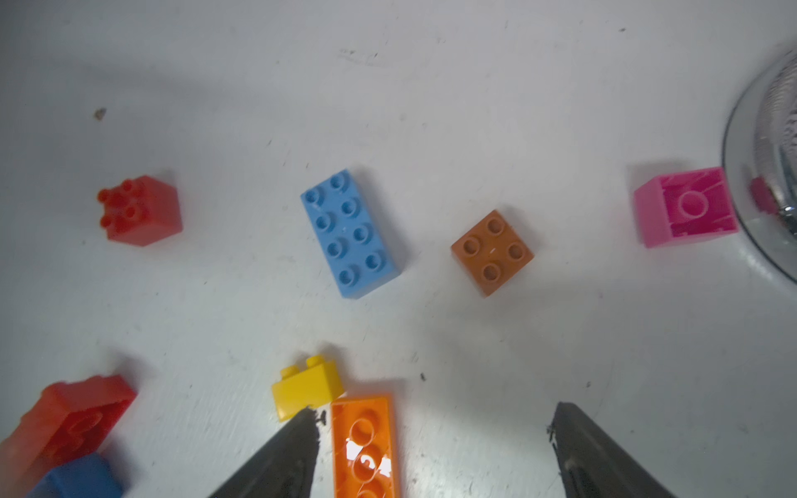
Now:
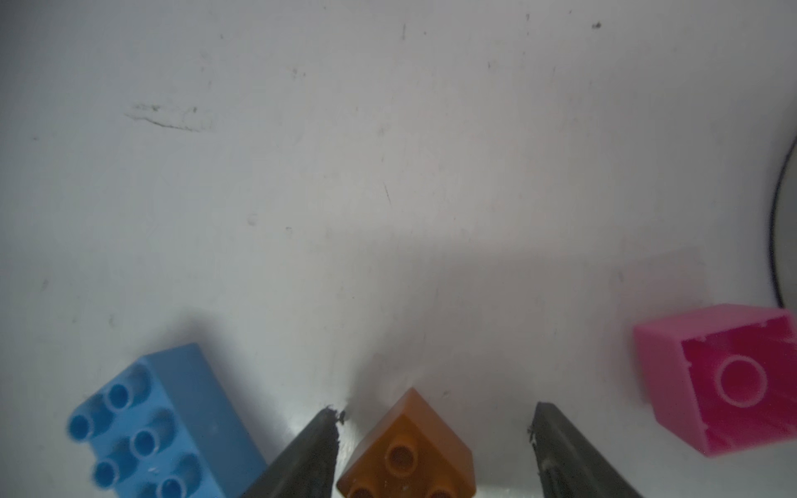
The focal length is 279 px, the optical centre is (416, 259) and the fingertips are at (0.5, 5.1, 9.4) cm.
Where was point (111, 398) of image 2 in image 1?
[331, 182]
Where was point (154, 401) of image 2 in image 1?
[350, 192]
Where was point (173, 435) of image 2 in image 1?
[359, 211]
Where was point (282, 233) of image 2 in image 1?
[420, 127]
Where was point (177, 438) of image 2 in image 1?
[361, 213]
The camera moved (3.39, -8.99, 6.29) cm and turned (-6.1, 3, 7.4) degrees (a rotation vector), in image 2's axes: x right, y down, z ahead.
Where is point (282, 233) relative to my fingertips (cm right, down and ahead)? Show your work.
Match in image 1: (420, 127)
Lens distortion: small, but non-square pixels can throw off triangulation
Depth by eye ≈ 10.8 cm
Right of the camera = (x − centre x) × depth ÷ focal length = (282 − 416) × 10.8 ÷ 279 = -5.2 cm
Down from the camera = (y − centre y) × depth ÷ focal length = (233 − 259) × 10.8 ÷ 279 = -1.0 cm
Offset = (right, down, depth) − fingertips = (-5.2, -1.0, 10.8) − (0.5, 5.1, 9.4) = (-5.7, -6.1, 1.4) cm
Between the fingers? no
